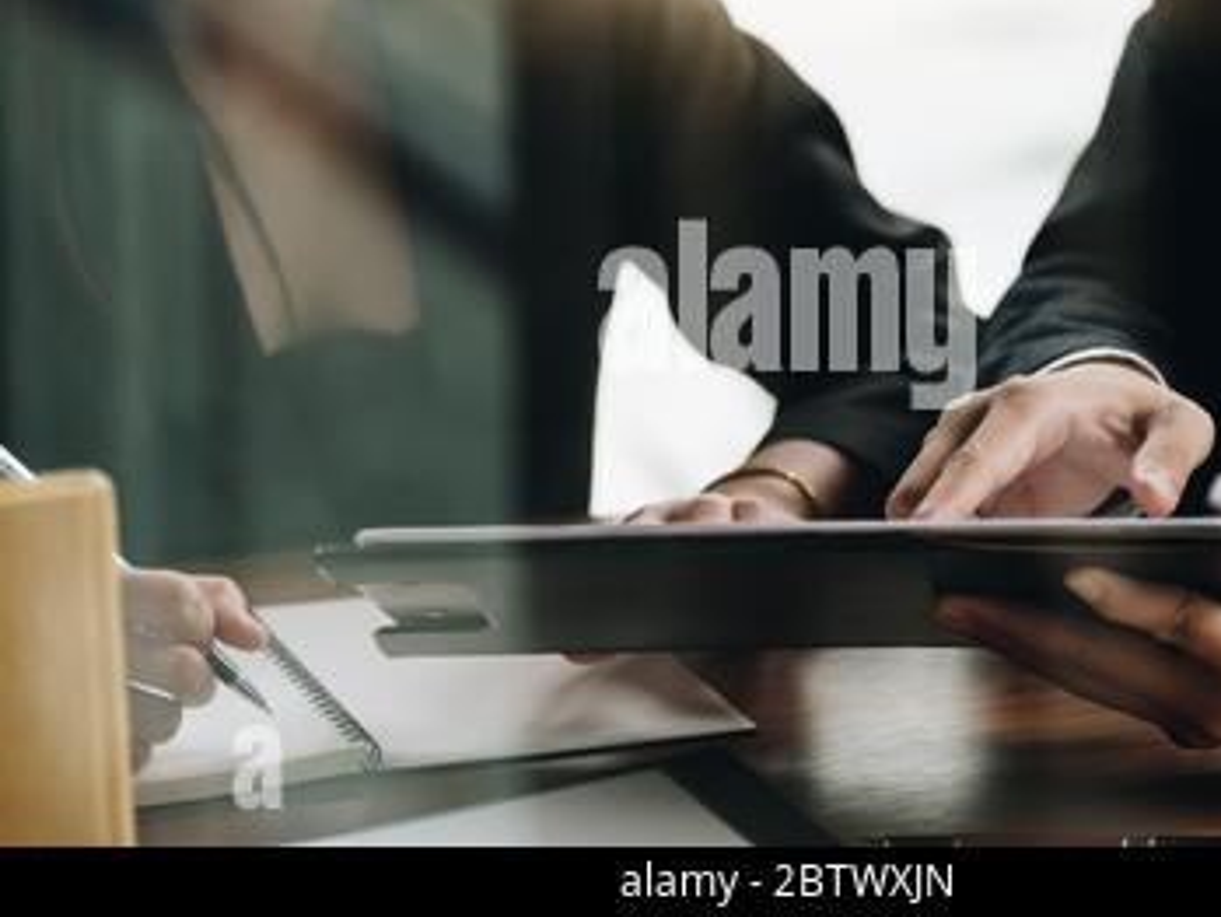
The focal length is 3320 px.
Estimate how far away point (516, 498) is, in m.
1.31
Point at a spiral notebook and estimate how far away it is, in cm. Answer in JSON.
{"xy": [418, 712], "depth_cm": 128.0}
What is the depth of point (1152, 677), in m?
1.27
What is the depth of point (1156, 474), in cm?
130.5
